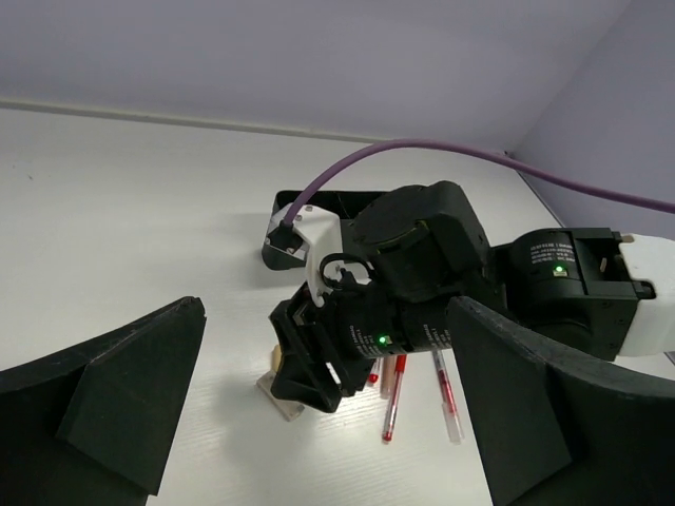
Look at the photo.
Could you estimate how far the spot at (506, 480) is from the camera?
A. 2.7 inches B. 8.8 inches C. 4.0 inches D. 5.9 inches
C
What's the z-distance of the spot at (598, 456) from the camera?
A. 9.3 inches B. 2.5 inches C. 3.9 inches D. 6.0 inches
B
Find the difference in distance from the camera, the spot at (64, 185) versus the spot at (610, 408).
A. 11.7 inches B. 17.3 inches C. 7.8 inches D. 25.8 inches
B
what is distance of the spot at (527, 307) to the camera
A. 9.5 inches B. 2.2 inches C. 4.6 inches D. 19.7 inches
A
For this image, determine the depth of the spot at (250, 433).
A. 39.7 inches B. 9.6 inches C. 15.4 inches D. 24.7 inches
C
